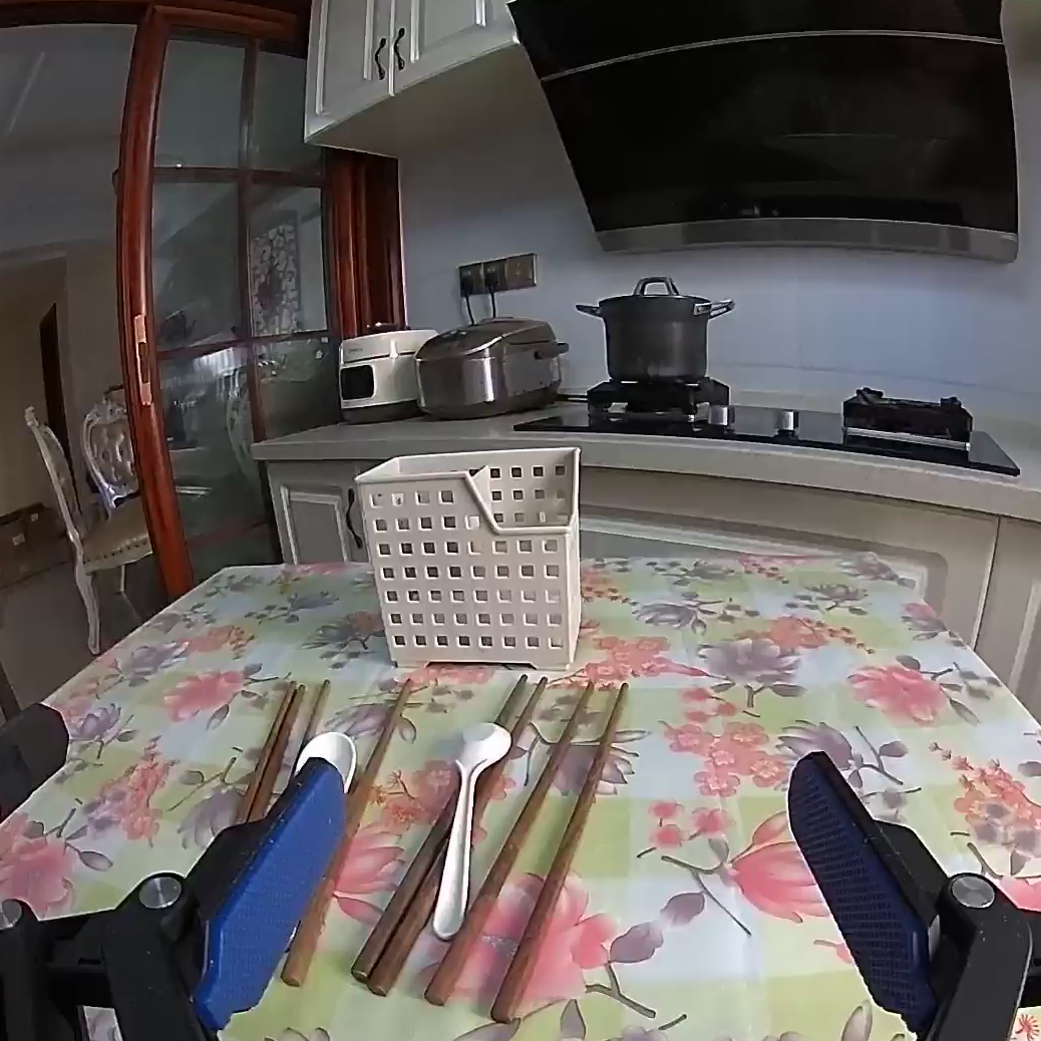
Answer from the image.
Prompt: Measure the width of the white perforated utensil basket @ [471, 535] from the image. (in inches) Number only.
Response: 5.9

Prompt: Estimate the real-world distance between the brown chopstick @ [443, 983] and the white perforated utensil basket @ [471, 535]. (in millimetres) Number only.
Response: 285

